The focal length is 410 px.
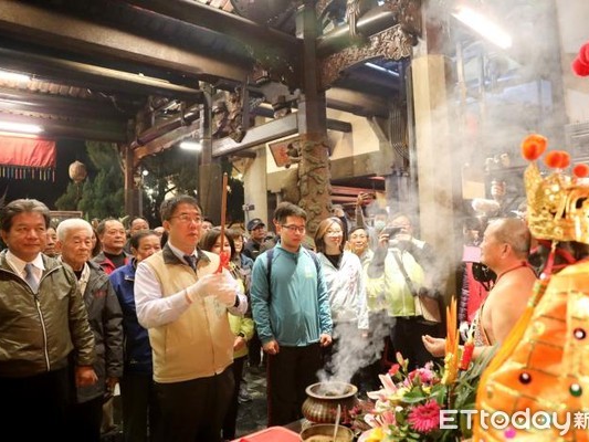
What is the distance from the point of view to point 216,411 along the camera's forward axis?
9.92 ft

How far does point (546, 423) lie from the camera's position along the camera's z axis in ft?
3.32

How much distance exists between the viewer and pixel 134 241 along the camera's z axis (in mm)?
4155

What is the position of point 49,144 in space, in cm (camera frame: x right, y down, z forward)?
(-662, -208, 1139)

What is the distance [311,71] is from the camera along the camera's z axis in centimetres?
565

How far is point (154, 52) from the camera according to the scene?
5537 mm

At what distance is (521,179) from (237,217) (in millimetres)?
9304

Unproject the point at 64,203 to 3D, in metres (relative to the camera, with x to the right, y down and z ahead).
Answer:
(-7.60, -0.57, 13.93)

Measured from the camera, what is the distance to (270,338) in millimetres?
3751

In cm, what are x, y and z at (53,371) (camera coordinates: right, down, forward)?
(-161, 101, 282)

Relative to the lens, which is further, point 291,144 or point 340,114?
point 340,114

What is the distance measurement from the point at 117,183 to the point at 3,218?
37.0ft

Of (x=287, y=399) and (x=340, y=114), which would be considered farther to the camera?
(x=340, y=114)

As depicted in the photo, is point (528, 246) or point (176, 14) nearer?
point (528, 246)

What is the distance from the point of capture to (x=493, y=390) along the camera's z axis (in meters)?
1.08

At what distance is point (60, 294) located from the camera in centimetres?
295

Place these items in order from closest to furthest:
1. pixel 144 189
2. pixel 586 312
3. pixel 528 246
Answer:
pixel 586 312 < pixel 528 246 < pixel 144 189

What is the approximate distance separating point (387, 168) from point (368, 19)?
4.71 meters

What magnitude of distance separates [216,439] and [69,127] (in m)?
8.59

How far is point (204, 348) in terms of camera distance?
292 centimetres

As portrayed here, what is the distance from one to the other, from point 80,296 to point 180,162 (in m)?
10.7

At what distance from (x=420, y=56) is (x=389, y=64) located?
3.59 m

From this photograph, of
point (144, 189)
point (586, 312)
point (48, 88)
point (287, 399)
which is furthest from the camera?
point (144, 189)
